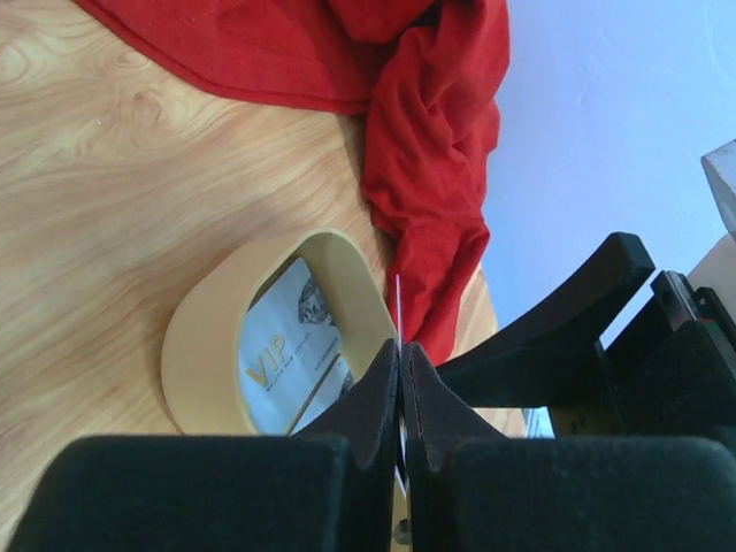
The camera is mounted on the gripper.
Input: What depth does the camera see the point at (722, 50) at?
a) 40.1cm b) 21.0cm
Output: a
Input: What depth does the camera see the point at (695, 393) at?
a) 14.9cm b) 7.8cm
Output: a
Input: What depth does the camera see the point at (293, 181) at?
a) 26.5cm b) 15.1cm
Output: a
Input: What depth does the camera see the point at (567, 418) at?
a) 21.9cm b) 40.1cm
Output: a
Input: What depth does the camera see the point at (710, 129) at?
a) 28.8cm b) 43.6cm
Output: b
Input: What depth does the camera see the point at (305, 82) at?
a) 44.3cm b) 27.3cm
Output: b
